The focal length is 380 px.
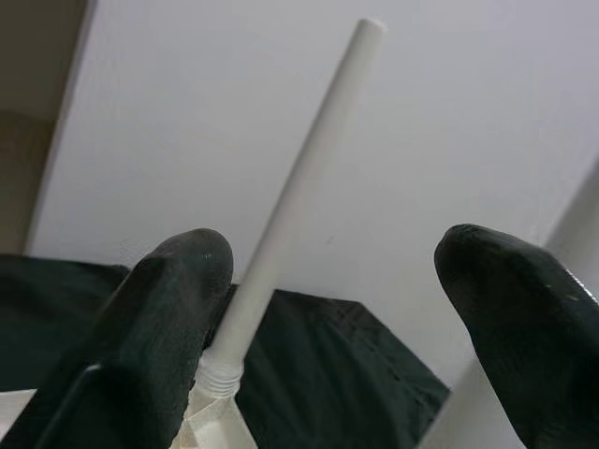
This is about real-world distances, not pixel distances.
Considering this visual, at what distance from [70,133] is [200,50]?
0.180m

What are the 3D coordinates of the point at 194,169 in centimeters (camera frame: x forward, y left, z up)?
(50.9, 14.6, 7.2)

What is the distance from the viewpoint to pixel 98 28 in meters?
0.415

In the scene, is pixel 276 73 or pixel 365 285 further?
pixel 365 285

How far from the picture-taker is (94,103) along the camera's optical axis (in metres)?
0.435

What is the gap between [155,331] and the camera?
61 millimetres

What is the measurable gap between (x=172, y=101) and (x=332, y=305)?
0.502 meters

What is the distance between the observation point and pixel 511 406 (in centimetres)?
7.1

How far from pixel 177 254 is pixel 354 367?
0.573 meters

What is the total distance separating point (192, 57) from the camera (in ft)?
1.526

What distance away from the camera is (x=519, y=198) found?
839 mm

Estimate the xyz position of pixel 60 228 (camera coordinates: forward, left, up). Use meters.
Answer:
(0.461, 0.296, -0.005)

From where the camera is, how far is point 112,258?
500 millimetres

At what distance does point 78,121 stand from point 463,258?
469 millimetres

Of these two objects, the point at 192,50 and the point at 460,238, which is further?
the point at 192,50

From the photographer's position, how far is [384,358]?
664mm

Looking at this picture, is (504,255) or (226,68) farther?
(226,68)
